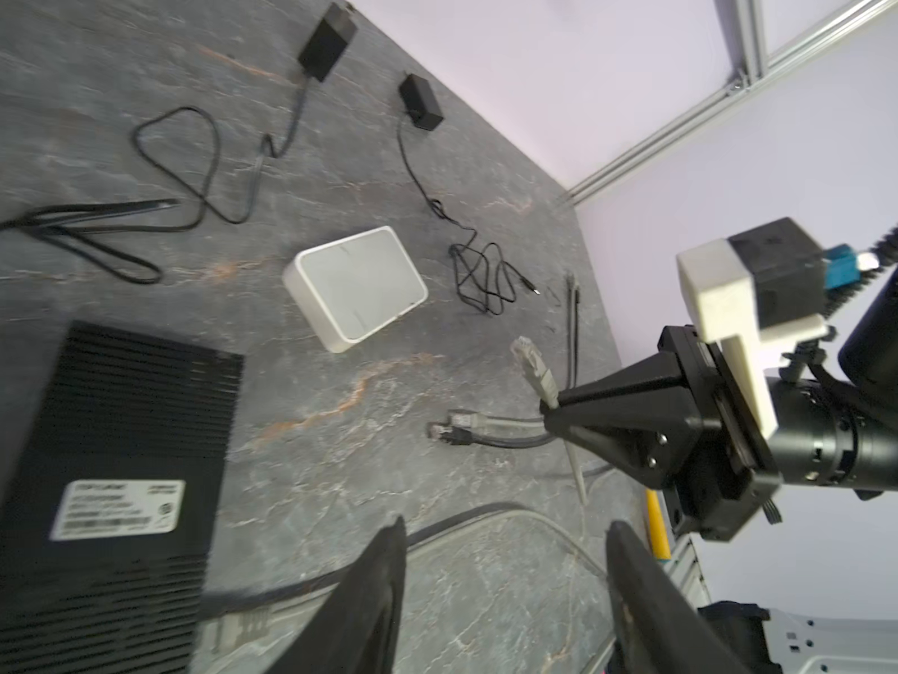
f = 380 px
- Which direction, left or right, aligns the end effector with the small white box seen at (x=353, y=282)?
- Left
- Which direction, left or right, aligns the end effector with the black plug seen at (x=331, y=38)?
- Left
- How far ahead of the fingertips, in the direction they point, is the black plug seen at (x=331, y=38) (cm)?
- 34.6 cm
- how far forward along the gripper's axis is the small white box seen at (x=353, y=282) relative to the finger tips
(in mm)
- 212 mm
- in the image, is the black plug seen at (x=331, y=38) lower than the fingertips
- No
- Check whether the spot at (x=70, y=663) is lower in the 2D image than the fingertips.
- Yes
